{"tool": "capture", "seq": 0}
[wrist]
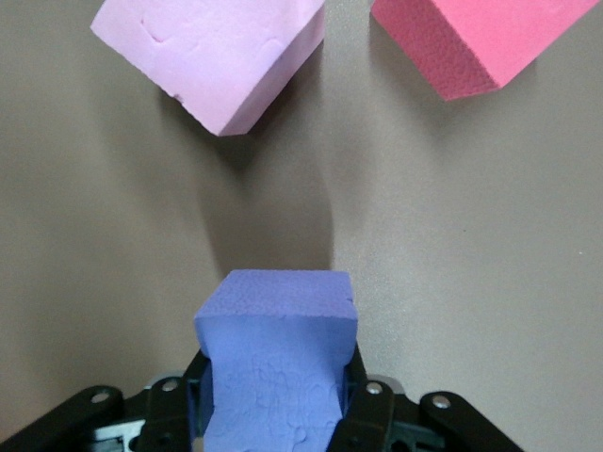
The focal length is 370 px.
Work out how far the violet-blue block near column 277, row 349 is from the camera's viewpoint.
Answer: about 130 mm
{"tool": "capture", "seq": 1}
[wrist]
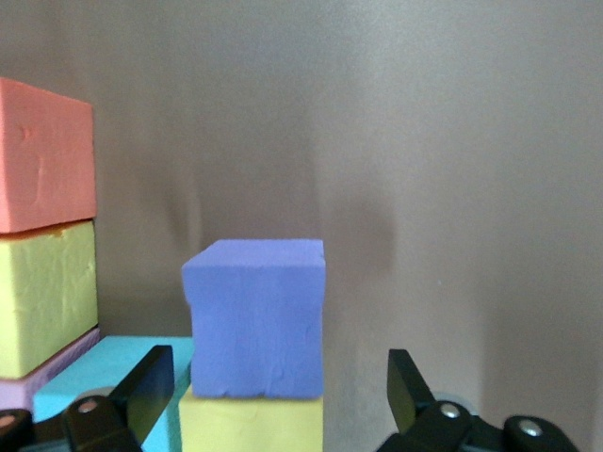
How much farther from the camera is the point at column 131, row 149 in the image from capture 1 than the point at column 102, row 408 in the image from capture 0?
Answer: 96 mm
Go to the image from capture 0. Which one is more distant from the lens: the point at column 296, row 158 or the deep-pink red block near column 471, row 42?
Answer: the point at column 296, row 158
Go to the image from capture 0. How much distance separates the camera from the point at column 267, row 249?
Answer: about 215 mm
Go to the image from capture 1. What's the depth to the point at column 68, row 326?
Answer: about 187 mm
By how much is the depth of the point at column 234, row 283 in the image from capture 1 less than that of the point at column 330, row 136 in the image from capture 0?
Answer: 54 mm
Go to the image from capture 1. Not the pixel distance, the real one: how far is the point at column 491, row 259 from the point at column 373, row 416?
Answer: about 115 mm
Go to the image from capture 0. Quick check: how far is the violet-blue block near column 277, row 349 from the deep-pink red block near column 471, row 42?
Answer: about 128 mm
